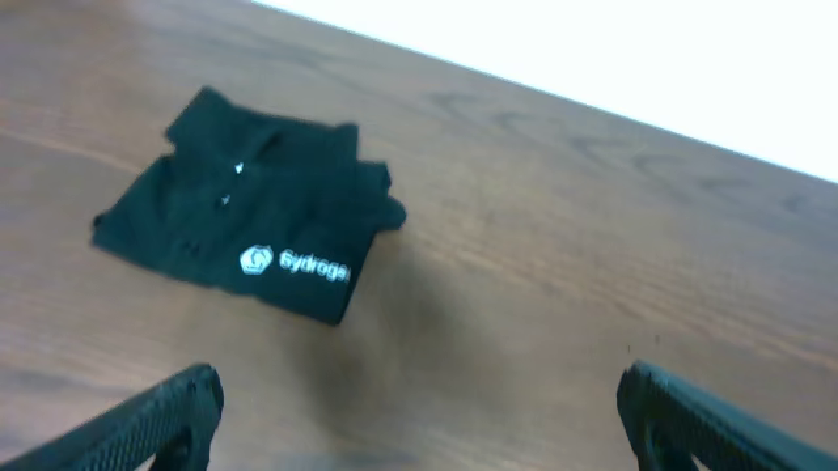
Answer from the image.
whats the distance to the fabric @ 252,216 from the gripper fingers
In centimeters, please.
The fingertips are 31.2 cm from the fabric @ 252,216.
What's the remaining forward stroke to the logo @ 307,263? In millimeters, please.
I'd say 231 mm.
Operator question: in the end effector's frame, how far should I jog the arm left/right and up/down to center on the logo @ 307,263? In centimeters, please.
The alignment correction needed for the logo @ 307,263 in gripper coordinates is 9.4 cm left and 10.1 cm down.
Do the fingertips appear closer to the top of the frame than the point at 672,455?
Yes.
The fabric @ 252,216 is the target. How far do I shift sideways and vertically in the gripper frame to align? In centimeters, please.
The alignment correction needed for the fabric @ 252,216 in gripper coordinates is 14.7 cm left and 7.4 cm down.
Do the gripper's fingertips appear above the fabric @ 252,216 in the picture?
No.
